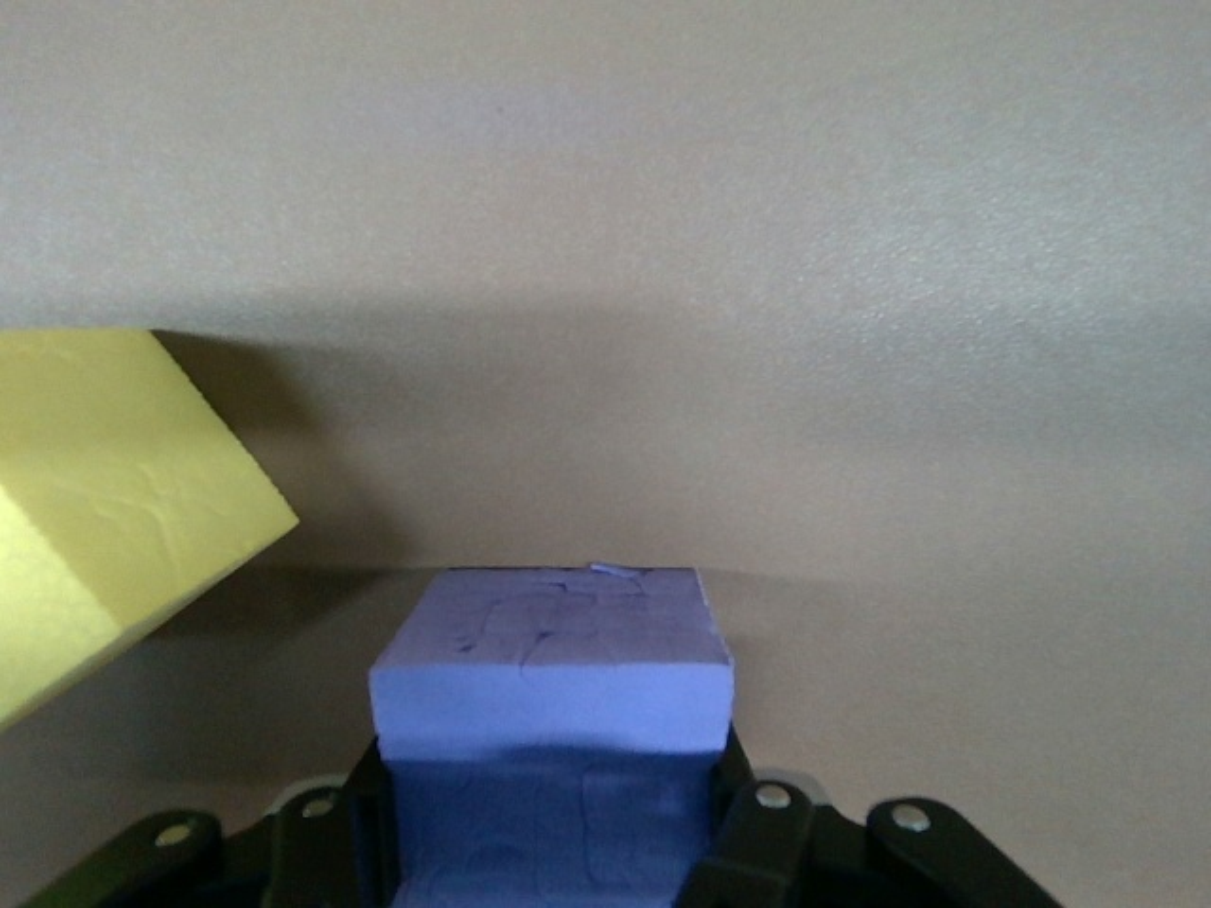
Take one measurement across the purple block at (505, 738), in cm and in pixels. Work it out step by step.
True size ≈ 5.8 cm
Opposite edges: (379, 738), (725, 738)
Apparent size = 725 − 379 = 346 px
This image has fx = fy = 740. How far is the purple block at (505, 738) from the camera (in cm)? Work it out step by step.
Distance from the camera = focal length × true size / apparent size = 740 × 5.8 / 346 = 12.4 cm
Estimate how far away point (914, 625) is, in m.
0.177
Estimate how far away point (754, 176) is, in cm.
16.0
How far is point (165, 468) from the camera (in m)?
0.149
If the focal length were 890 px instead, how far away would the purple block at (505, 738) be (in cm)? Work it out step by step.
Distance from the camera = focal length × true size / apparent size = 890 × 5.8 / 346 = 14.9 cm
